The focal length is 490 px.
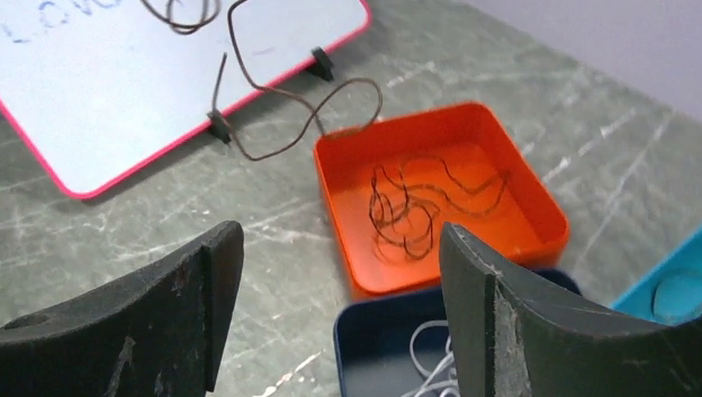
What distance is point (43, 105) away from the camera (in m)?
0.50

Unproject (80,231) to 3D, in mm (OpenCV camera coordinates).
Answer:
(-273, 33, 496)

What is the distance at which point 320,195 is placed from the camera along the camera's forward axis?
507 mm

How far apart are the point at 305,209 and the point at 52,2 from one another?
0.35 meters

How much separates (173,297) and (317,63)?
1.760ft

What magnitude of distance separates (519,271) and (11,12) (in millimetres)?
590

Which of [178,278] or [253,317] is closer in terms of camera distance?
[178,278]

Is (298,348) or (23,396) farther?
(298,348)

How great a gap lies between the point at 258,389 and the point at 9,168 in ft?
1.34

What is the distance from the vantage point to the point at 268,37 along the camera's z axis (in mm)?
581

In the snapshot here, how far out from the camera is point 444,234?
0.14 metres

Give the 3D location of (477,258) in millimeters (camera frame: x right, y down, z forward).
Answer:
(28, 13, 108)

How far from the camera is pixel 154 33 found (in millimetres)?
540

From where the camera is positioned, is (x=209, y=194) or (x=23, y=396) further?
(x=209, y=194)

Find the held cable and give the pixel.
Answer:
(232, 28)

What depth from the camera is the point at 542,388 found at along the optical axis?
0.216ft

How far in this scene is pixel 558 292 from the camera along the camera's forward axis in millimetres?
89

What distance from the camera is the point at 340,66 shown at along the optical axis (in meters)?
0.64
